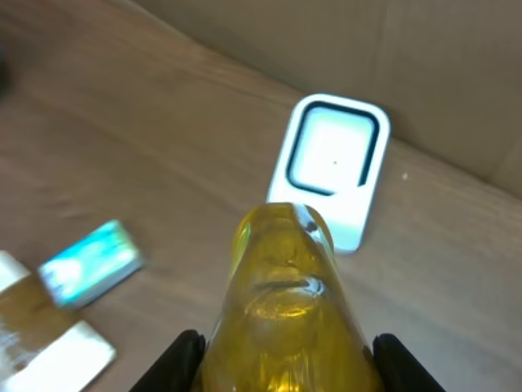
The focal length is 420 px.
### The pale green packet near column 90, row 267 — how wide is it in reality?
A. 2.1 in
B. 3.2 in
A. 2.1 in

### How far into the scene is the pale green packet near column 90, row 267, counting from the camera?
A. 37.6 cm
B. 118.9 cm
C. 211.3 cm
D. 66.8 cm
A. 37.6 cm

